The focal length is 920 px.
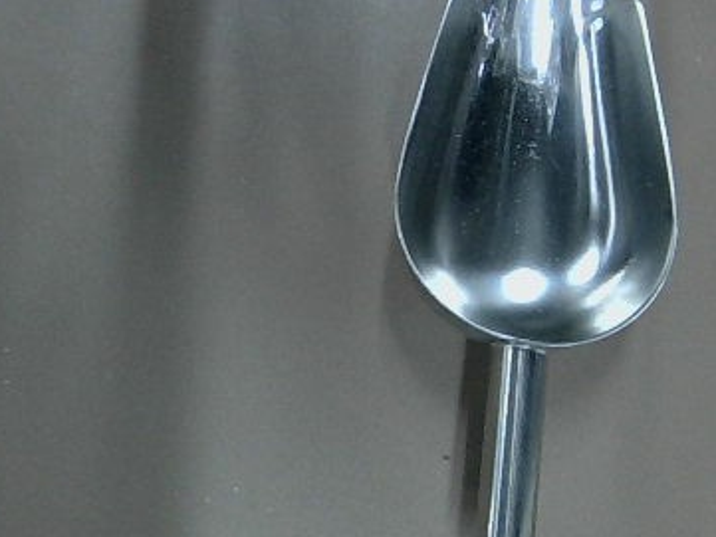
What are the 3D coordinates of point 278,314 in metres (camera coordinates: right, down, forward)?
(-0.030, 0.017, 0.347)

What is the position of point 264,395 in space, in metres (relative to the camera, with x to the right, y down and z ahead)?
(-0.035, 0.048, 0.344)

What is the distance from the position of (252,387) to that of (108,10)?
0.15 m

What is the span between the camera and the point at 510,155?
337 millimetres

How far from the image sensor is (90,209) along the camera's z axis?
343 mm

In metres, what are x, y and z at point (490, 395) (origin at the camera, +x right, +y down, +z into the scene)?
(0.045, 0.043, 0.312)

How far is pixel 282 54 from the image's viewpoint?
1.162ft

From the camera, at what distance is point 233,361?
344mm

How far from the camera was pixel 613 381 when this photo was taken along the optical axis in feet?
1.17

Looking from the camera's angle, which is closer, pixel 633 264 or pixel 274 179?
pixel 633 264

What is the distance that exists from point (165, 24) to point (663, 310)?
22.0 centimetres

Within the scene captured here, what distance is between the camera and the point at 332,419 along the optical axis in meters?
0.35

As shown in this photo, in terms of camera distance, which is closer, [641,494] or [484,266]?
[484,266]

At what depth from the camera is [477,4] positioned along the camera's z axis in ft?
1.13

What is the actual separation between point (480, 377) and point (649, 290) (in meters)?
0.07

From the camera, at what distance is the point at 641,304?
311mm

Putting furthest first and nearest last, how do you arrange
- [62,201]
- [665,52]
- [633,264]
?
1. [665,52]
2. [62,201]
3. [633,264]

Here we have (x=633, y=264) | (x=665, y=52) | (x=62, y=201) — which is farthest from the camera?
(x=665, y=52)

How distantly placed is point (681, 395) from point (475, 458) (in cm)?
8.2

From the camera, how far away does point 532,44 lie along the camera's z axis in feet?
1.13

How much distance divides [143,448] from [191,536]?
3.7 cm

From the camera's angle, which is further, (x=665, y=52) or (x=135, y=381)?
(x=665, y=52)

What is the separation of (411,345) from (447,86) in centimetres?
9.7
